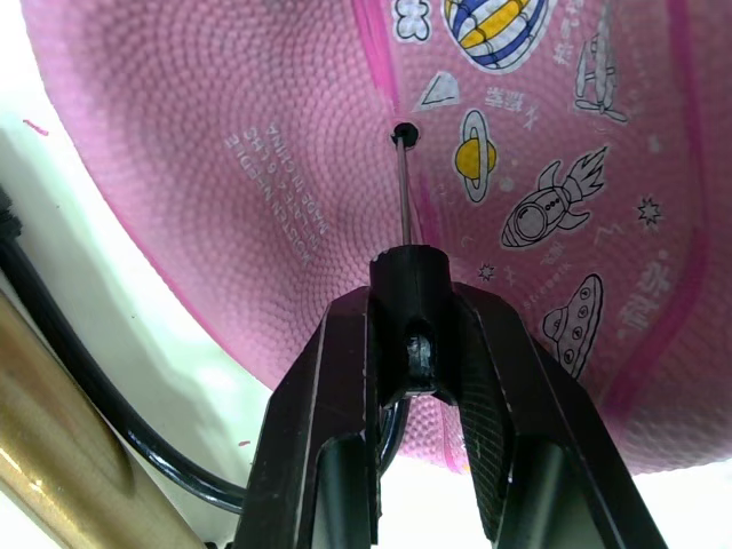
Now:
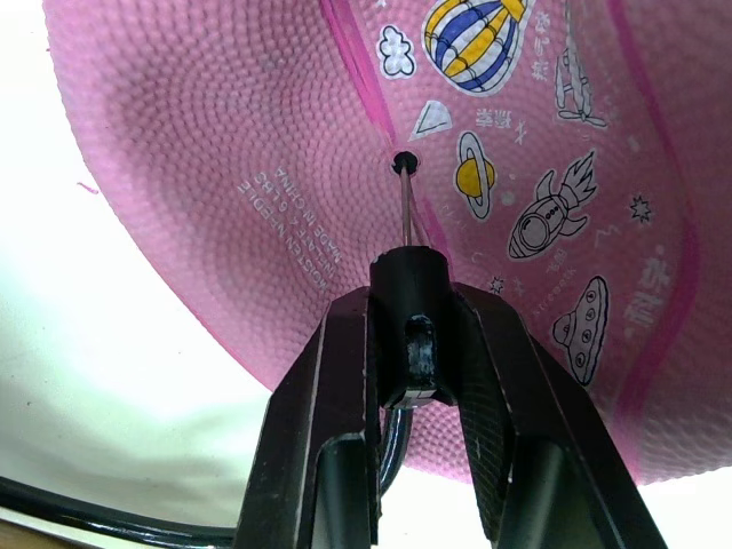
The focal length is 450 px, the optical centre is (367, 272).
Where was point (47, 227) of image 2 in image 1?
out of view
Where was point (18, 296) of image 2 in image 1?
out of view
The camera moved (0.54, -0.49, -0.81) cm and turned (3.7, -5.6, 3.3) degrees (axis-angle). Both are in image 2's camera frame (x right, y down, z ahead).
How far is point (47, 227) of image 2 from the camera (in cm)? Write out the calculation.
Same point in image 1: out of view, so can't triangulate
Depth by eye ≈ 13.5 cm
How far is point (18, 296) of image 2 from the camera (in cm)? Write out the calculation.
Same point in image 1: out of view, so can't triangulate
Depth by eye ≈ 13.7 cm
